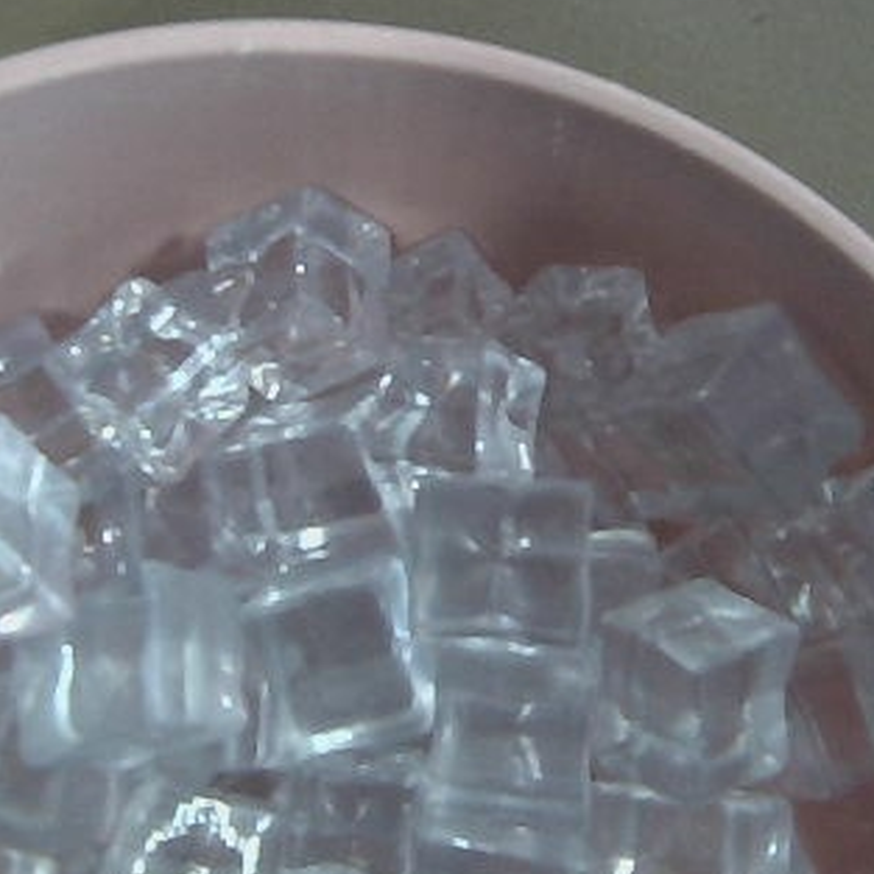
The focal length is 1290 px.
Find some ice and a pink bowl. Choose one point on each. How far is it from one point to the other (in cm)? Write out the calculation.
Ice: pixel (699, 657), depth ≈ 18.0 cm
Pink bowl: pixel (12, 188), depth ≈ 16.0 cm
Gap across the image ≈ 10.8 cm
Depth gap = 18.0 - 16.0 = 2.0 cm
Distance = √(gap across the image² + depth gap²) = √(10.8² + 2.0²) = 11.0 cm
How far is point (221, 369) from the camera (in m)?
0.18
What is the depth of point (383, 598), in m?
0.18
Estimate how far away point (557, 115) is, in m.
0.14
